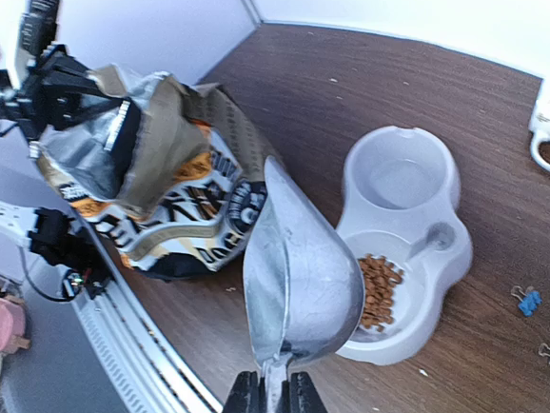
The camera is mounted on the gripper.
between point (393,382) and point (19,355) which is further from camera Point (19,355) lies farther out.
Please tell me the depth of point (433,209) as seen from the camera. Depth: 32.9 centimetres.
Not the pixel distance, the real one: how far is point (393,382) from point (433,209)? About 19.4 centimetres apart.
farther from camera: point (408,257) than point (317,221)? yep
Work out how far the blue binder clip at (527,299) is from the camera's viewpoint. The blue binder clip at (527,299) sits about 27.6 centimetres away.
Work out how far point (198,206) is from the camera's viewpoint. Maybe 28.7 centimetres.
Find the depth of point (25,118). Approximately 22.7 centimetres.
